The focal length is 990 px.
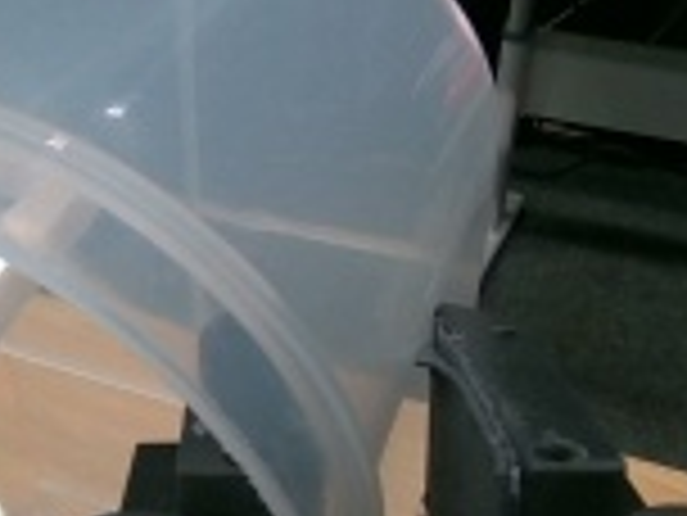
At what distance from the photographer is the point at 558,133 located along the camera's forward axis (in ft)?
7.000

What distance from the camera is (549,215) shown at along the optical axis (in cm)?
190.4

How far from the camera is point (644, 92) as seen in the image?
1624mm

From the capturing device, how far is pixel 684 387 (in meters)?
1.516

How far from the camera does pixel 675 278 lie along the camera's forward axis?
175.0cm

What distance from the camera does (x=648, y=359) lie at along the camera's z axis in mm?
1565

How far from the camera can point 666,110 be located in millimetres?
1631

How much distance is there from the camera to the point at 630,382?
151.7 cm
